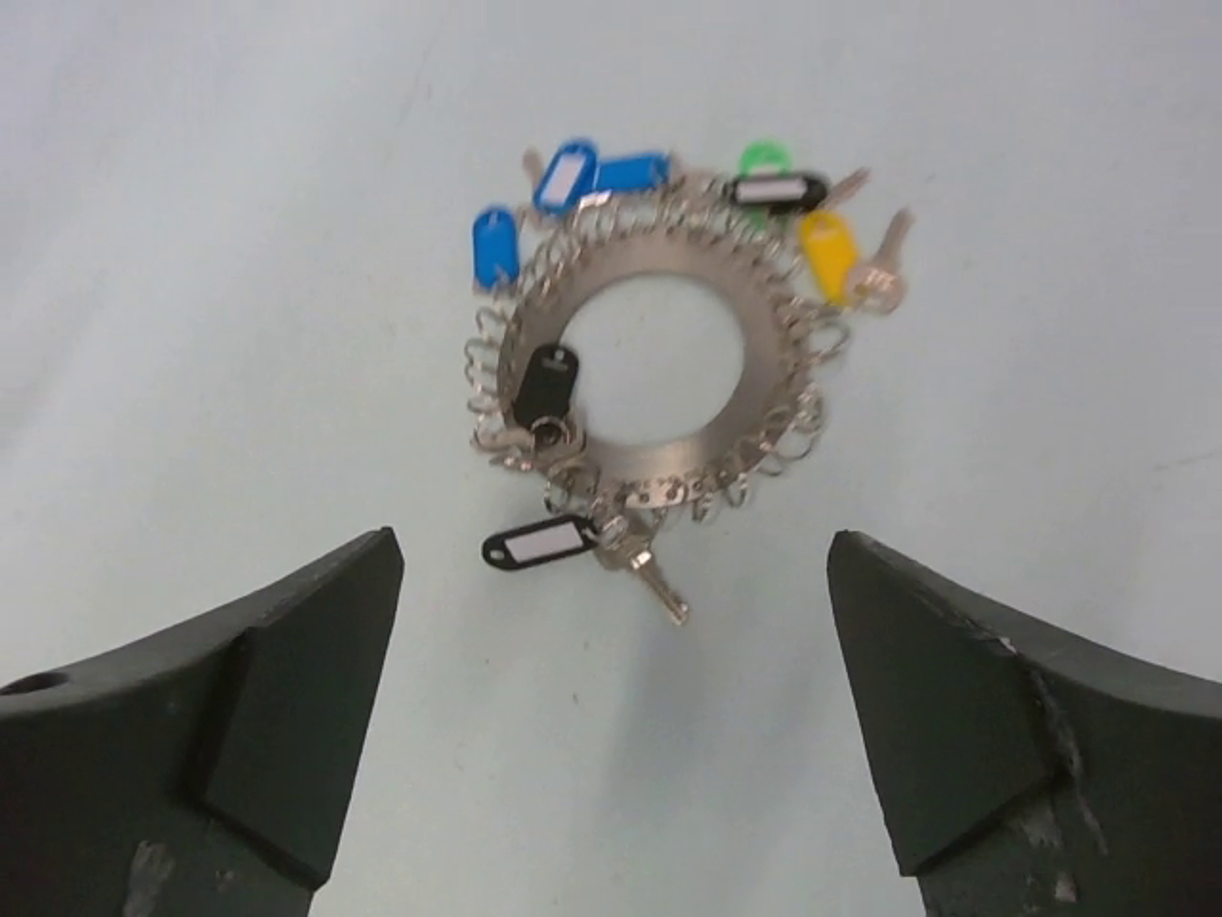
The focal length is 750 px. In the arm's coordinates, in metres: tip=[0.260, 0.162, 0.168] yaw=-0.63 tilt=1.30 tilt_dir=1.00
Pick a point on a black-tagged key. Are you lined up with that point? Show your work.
Black-tagged key: at (541, 545)
Where the gripper would land, going straight down: (708, 662)
Offset right in the picture: about -0.067 m
Offset up in the picture: about 0.049 m
Picture right, in the arm's axes = (cos(yaw), sin(yaw)) = (cos(-0.63), sin(-0.63)) = (0.808, -0.589)
Picture up, in the arm's axes = (-sin(yaw), cos(yaw)) = (0.589, 0.808)
Move = offset right * picture right + offset up * picture up = -0.067 * (0.808, -0.589) + 0.049 * (0.589, 0.808) = (-0.025, 0.079) m
New position = tip + move = (0.260, 0.162) + (-0.025, 0.079) = (0.235, 0.241) m
Length of the move = sqrt((-0.025)^2 + 0.079^2) = 0.083 m
Lined up (within 0.02 m)? 0.083 >= 0.02, so no
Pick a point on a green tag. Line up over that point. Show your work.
Green tag: at (764, 157)
Where the gripper would land, going straight down: (708, 662)
Offset right in the picture: about 0.041 m
Offset up in the picture: about 0.241 m
Picture right, in the arm's axes = (cos(yaw), sin(yaw)) = (cos(-0.63), sin(-0.63)) = (0.808, -0.589)
Picture up, in the arm's axes = (-sin(yaw), cos(yaw)) = (0.589, 0.808)
Move = offset right * picture right + offset up * picture up = 0.041 * (0.808, -0.589) + 0.241 * (0.589, 0.808) = (0.175, 0.171) m
New position = tip + move = (0.260, 0.162) + (0.175, 0.171) = (0.435, 0.333) m
Length of the move = sqrt(0.175^2 + 0.171^2) = 0.245 m
Lined up to begin with (within 0.02 m)? 0.245 >= 0.02, so no
